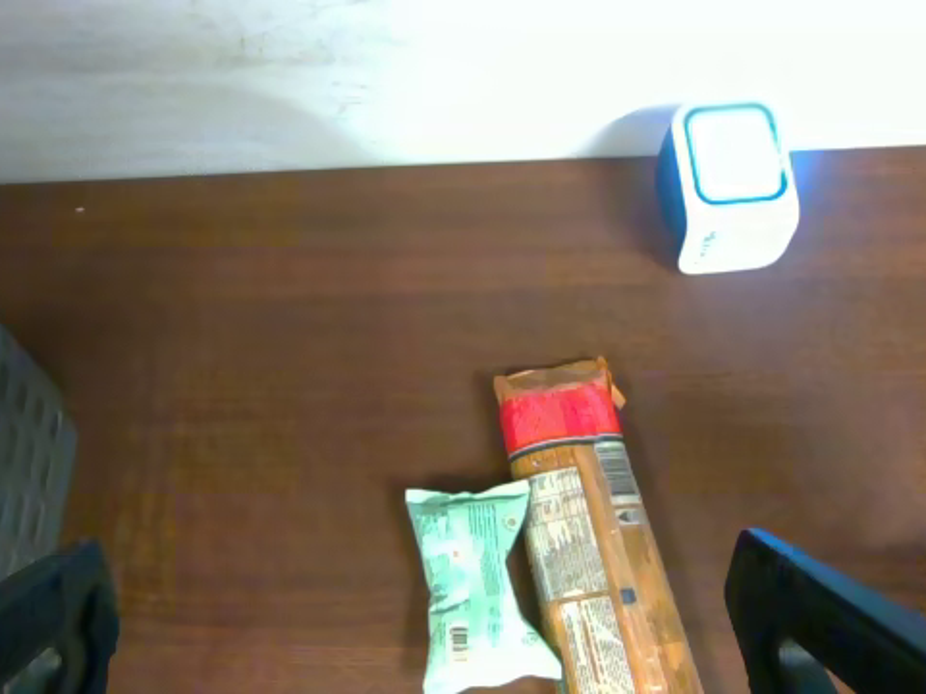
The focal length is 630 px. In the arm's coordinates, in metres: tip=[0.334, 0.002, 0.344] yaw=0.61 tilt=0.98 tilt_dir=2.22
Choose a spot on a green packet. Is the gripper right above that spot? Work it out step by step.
Green packet: at (489, 648)
Going straight down, the gripper lands at: (453, 677)
Error right in the picture ≈ 0.023 m
Error up in the picture ≈ 0.016 m
Picture right, in the arm's axes = (cos(yaw), sin(yaw)) = (cos(0.61), sin(0.61)) = (0.820, 0.573)
Picture up, in the arm's axes = (-sin(yaw), cos(yaw)) = (-0.573, 0.820)
Move = error right × picture right + error up × picture up = 0.023 × (0.820, 0.573) + 0.016 × (-0.573, 0.820) = (0.010, 0.026) m
New position = tip + move = (0.334, 0.002) + (0.010, 0.026) = (0.344, 0.028) m
Distance to move = √(0.010² + 0.026²) = 0.028 m
Lined up (within 0.02 m)? 0.028 ≥ 0.02, so no
